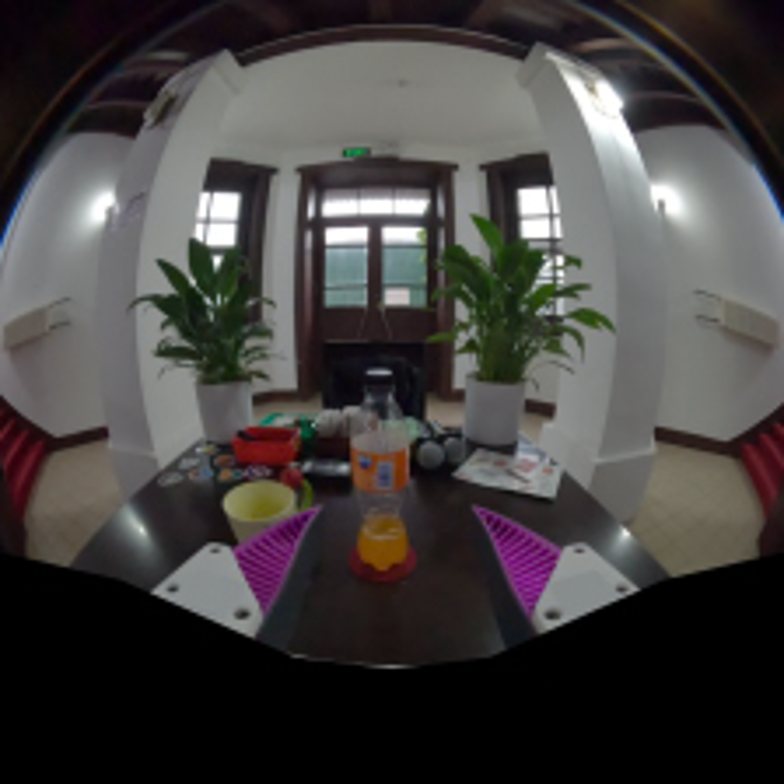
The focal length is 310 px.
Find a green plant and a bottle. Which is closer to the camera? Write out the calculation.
Green plant: pixel (509, 323), depth: about 70.4 cm
Bottle: pixel (379, 439), depth: about 29.1 cm
Comparison: 29.1 < 70.4
Answer: bottle
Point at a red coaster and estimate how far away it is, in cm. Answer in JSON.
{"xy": [397, 572], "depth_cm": 32.9}
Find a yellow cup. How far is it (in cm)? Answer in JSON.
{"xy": [250, 509], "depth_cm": 35.4}
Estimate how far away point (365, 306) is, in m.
3.678
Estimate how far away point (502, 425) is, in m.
0.700
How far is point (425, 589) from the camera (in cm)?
30.3
